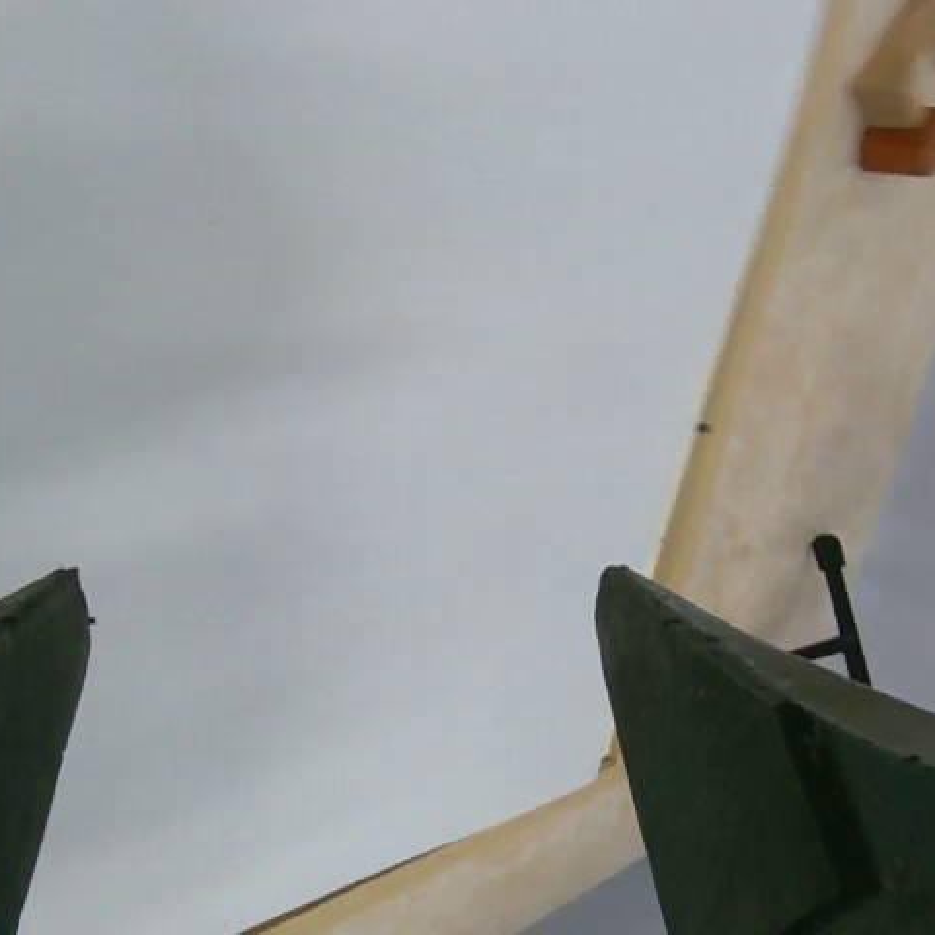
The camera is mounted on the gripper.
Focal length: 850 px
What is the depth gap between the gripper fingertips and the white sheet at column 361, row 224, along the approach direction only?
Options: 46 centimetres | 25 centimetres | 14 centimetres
14 centimetres

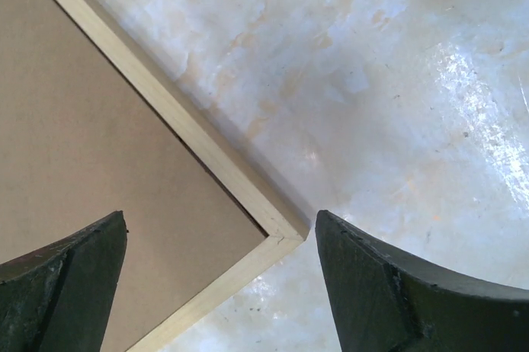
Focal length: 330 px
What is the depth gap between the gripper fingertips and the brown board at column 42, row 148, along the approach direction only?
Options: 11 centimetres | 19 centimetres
11 centimetres

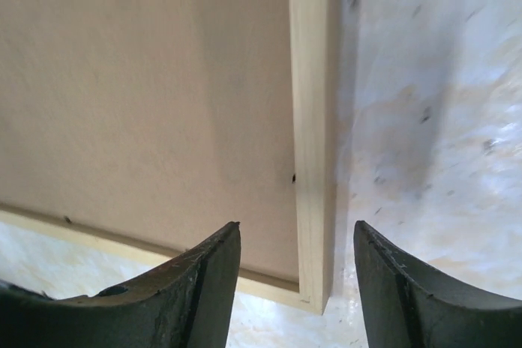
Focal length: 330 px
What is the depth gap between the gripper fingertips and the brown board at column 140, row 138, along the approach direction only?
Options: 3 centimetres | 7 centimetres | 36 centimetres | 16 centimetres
7 centimetres

